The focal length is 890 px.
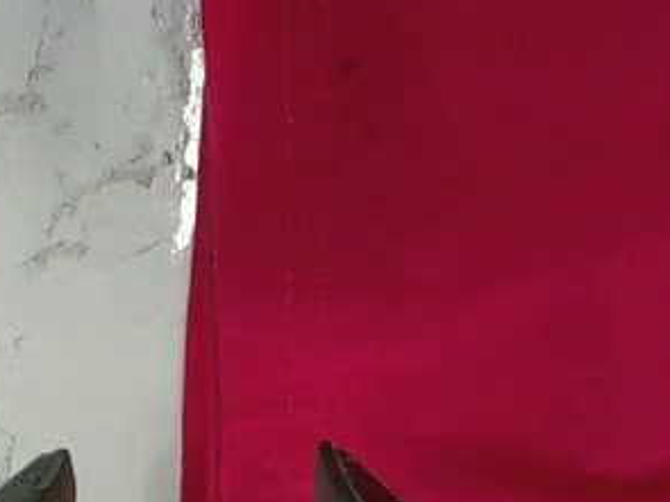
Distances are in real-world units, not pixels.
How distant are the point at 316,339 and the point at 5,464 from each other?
0.327 feet

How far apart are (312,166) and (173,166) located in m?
0.03

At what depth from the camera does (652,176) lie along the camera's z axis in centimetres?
16.5

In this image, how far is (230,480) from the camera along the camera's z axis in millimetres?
199

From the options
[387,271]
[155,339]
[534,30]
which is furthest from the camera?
[155,339]

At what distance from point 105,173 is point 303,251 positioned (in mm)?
46

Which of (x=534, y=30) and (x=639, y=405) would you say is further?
(x=639, y=405)

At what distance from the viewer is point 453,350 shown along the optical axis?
0.593ft

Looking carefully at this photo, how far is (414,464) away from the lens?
0.19m

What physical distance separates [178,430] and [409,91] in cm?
10.0

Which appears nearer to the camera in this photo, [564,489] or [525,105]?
[525,105]

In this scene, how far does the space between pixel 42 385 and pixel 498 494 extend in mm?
110

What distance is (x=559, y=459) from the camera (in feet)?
0.60

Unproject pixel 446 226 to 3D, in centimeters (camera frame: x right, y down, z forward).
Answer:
(2.0, -0.4, 17.2)

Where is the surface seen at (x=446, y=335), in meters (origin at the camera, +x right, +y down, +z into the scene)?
(0.021, 0.017, 0.180)

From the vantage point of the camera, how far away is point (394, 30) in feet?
0.52

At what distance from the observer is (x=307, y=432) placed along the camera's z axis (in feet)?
0.63

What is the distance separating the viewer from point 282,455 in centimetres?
19.5

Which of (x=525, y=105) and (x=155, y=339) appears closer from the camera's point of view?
(x=525, y=105)

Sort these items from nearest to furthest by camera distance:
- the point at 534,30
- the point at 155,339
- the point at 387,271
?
the point at 534,30 → the point at 387,271 → the point at 155,339

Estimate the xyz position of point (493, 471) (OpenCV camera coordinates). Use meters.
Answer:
(0.033, 0.046, 0.187)

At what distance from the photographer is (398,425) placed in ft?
0.62

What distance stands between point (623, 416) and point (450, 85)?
0.242 feet
